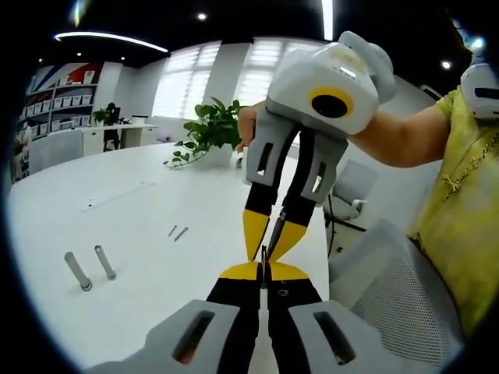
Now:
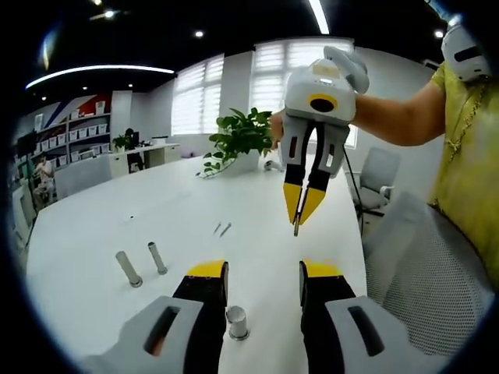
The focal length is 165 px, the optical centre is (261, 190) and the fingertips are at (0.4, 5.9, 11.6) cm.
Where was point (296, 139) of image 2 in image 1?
[271, 148]
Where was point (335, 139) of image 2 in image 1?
[328, 157]
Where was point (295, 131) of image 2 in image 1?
[273, 135]
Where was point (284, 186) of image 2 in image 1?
[244, 213]
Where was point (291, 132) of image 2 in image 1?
[266, 136]
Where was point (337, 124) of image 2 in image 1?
[335, 136]
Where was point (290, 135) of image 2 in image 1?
[264, 140]
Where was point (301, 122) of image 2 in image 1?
[284, 125]
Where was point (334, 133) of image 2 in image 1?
[328, 148]
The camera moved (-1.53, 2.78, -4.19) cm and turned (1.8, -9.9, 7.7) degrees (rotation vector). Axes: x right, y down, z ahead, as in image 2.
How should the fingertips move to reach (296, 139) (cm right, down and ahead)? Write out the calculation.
Same point in image 1: (271, 148)
Lens distortion: too large to triangulate
Depth ≈ 18.1 cm
Right of the camera ≈ 4.0 cm
Down from the camera ≈ -5.8 cm
From the fingertips = (right, down, depth) - fingertips = (4.0, -5.8, 18.1) - (0.4, 5.9, 11.6) = (3.6, -11.7, 6.5) cm
Between the fingers? no
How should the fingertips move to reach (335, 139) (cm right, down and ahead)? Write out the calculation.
Same point in image 1: (328, 157)
Lens distortion: too large to triangulate
Depth ≈ 16.9 cm
Right of the camera ≈ 8.5 cm
Down from the camera ≈ -5.7 cm
From the fingertips = (right, down, depth) - fingertips = (8.5, -5.7, 16.9) - (0.4, 5.9, 11.6) = (8.1, -11.6, 5.3) cm
Between the fingers? no
